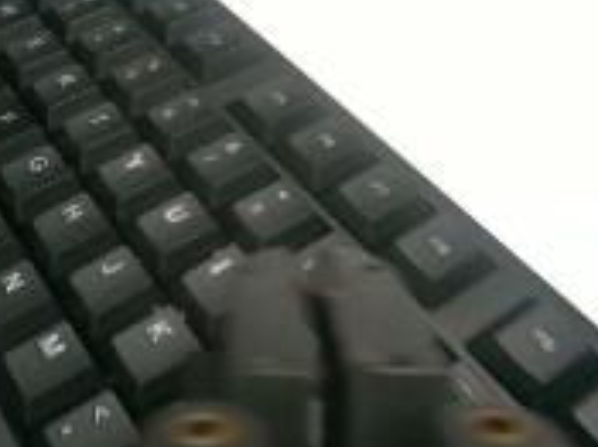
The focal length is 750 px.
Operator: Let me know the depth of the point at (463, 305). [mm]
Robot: I'd estimate 151 mm.
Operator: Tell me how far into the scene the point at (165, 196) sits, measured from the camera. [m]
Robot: 0.168 m.
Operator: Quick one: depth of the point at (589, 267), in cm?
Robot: The camera is 18.4 cm from the point at (589, 267).
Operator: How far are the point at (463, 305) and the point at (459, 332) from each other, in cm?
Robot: About 0.6 cm.
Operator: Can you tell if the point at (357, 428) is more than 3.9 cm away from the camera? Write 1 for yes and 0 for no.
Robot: 1
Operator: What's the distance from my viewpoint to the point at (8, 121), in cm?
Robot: Roughly 18.1 cm from the viewpoint.
